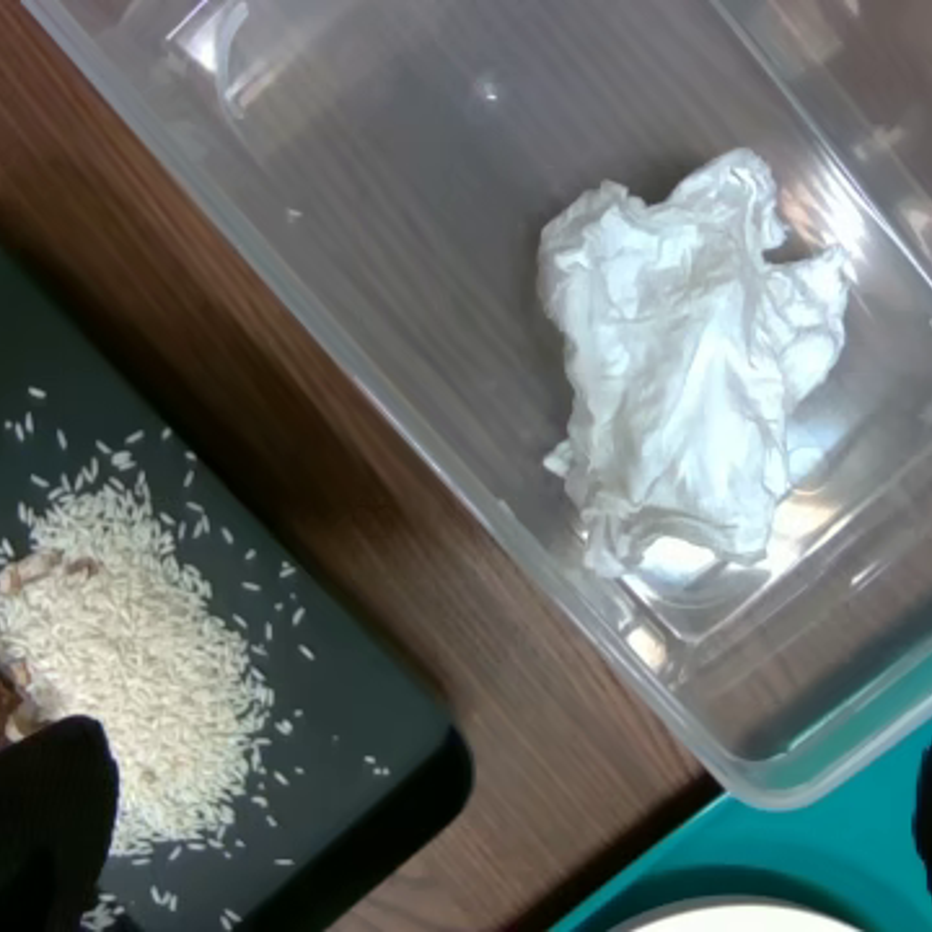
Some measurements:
### Tell me the sideways offset of the white tissue relative to the end effector. Answer in cm.
Right by 5.8 centimetres.

### In gripper-forward terms, how far away is the white tissue from the tips in cm?
18.2 centimetres.

